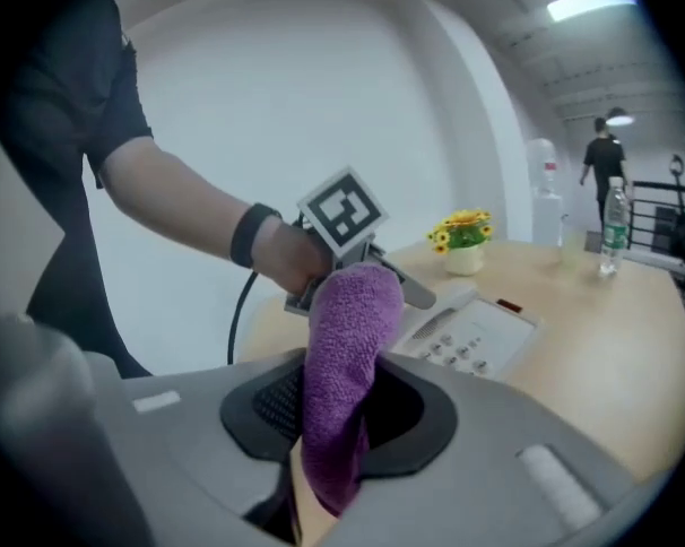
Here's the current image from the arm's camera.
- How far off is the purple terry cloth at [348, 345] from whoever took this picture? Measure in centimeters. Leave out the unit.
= 7.8
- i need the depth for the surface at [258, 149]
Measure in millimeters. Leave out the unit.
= 561
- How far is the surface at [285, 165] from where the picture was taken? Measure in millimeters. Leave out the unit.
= 608
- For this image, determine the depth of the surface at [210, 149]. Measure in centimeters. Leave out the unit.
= 50.4
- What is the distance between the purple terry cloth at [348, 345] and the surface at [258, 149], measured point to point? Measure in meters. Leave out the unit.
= 0.801
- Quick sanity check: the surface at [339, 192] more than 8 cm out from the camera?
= Yes.
